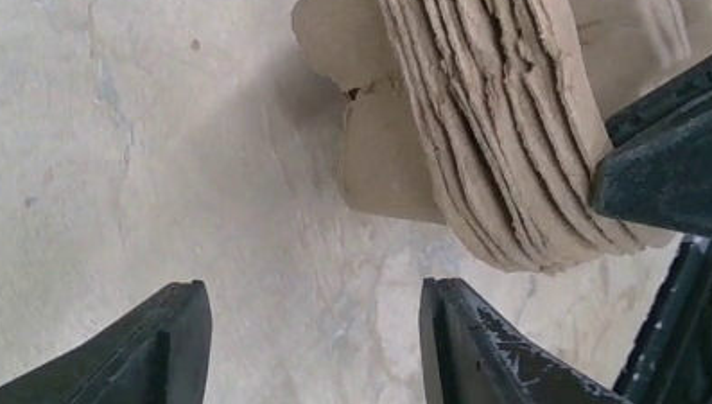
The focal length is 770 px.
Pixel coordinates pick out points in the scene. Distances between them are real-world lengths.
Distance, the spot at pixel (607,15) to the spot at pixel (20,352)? 18.3 cm
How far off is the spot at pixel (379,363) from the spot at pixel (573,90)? 14.7 cm
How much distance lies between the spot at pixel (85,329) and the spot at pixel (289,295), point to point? 6.5 cm
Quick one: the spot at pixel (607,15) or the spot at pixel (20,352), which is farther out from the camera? The spot at pixel (607,15)
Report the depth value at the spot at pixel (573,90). 14.2 cm
